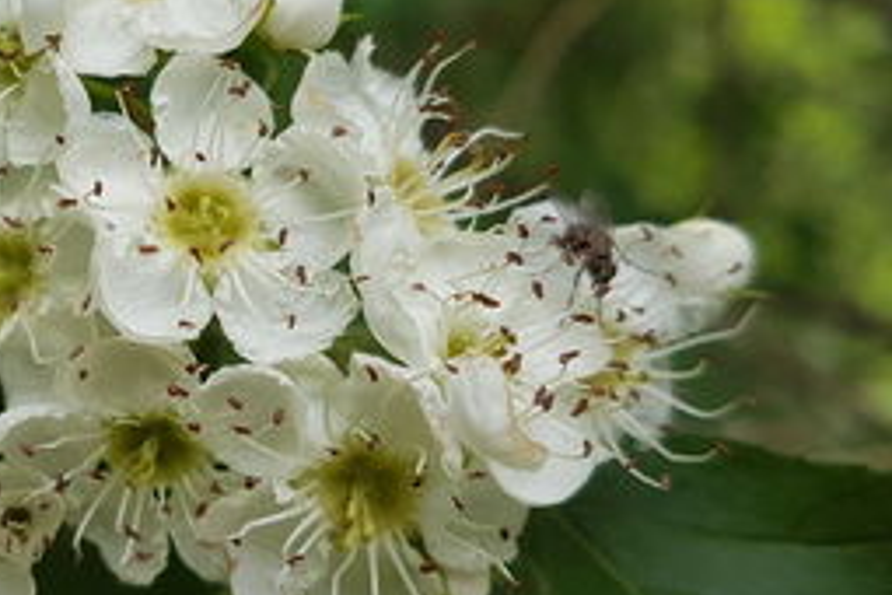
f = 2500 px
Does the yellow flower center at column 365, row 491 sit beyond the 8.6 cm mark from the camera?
Yes
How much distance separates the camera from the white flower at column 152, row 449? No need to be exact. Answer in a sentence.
The camera is separated from the white flower at column 152, row 449 by 14 cm.
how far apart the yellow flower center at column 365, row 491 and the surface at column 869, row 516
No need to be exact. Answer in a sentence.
A string stretched from the yellow flower center at column 365, row 491 to the surface at column 869, row 516 would measure 3 cm.
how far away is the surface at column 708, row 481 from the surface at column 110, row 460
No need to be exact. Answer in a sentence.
Taking depth into account, the surface at column 110, row 460 and the surface at column 708, row 481 are 4 cm apart.
